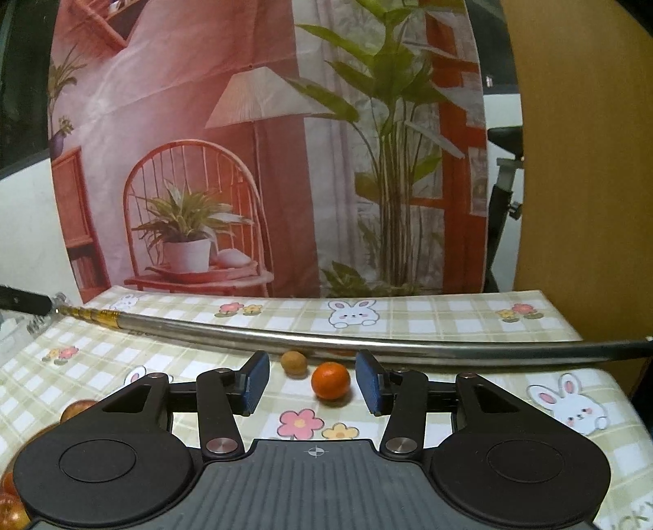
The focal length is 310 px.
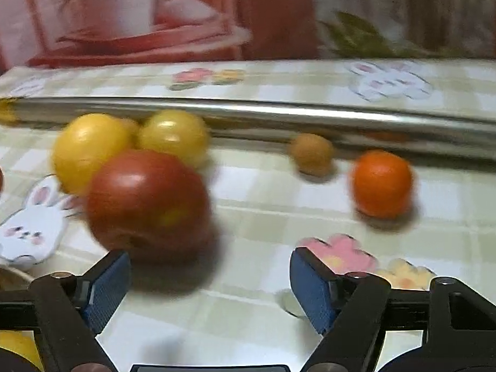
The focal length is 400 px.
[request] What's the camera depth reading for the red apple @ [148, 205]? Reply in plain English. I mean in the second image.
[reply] From where the picture was taken, the red apple @ [148, 205] is about 209 mm away.
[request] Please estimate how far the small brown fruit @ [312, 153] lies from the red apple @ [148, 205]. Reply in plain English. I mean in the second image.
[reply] From the small brown fruit @ [312, 153] to the red apple @ [148, 205] it is 121 mm.
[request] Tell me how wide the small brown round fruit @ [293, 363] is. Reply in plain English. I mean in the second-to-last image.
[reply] The width across the small brown round fruit @ [293, 363] works out to 32 mm.
